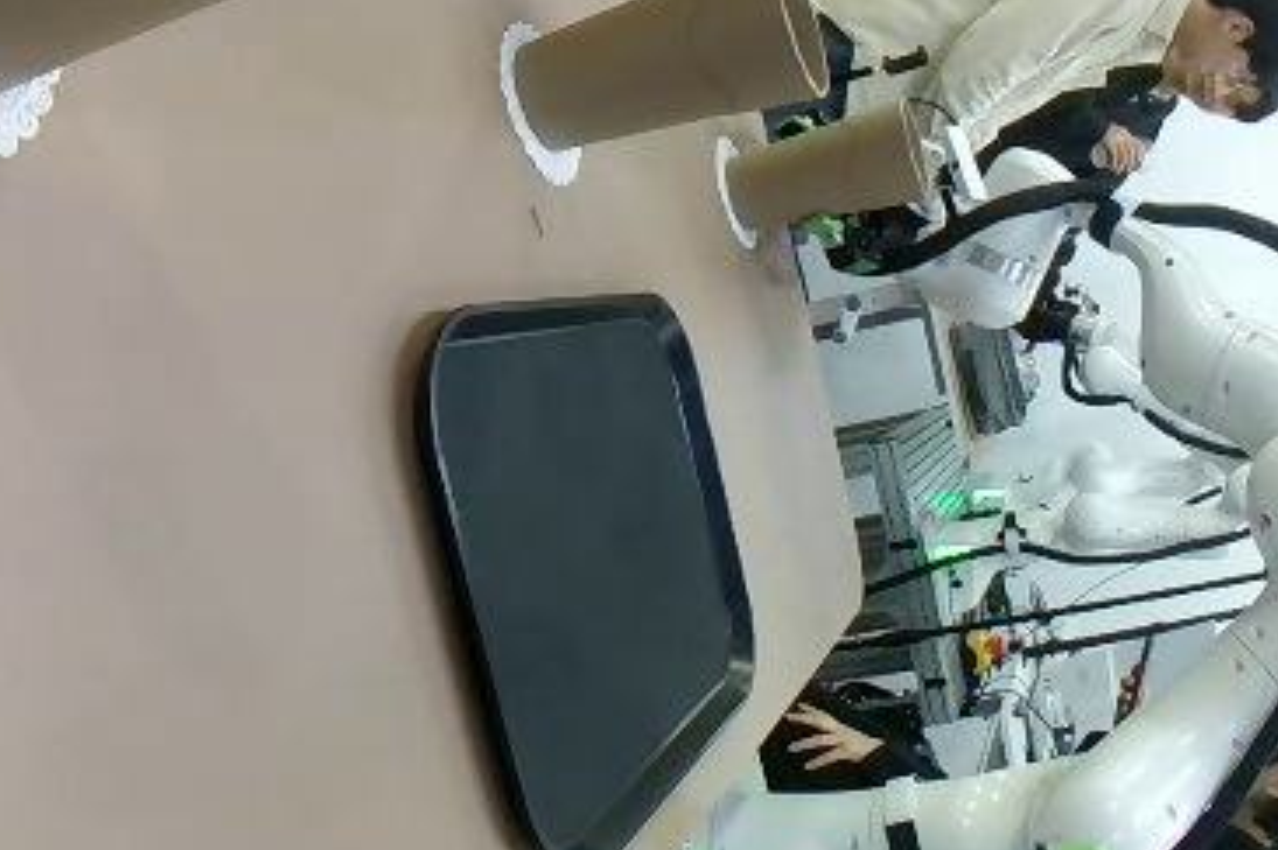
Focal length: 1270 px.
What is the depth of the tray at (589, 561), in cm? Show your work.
Real span ≈ 26.6 cm
Edge pixels: (533, 303), (648, 818)
Span in the image = √((648 - 533)² + (818 - 303)²) = 528 px
Distance from the camera = focal length × real span / span in the image = 1270 × 26.6 / 528 = 64.0 cm
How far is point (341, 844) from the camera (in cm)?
41.4
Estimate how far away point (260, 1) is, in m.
0.453
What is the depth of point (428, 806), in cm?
46.8
